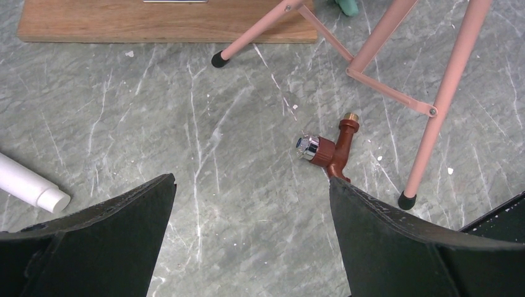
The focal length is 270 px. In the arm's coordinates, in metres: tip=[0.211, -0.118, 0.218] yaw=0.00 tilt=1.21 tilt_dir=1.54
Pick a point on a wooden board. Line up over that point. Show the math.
Wooden board: pixel (57, 21)
Going straight down, the gripper lands at: (242, 213)
Gap right in the image ≈ -0.283 m
Gap up in the image ≈ 0.270 m
Image right, in the arm's axes = (cos(yaw), sin(yaw)) = (cos(0.00), sin(0.00)) = (1.000, 0.000)
Image up, in the arm's axes = (-sin(yaw), cos(yaw)) = (0.000, 1.000)
Move = gap right × image right + gap up × image up = -0.283 × (1.000, 0.000) + 0.270 × (0.000, 1.000) = (-0.283, 0.270) m
Target = tip + move = (0.211, -0.118) + (-0.283, 0.270) = (-0.072, 0.152) m
Length of the move = √((-0.283)² + 0.270²) = 0.391 m
Lined up to begin with (within 0.02 m)? 0.391 ≥ 0.02, so no
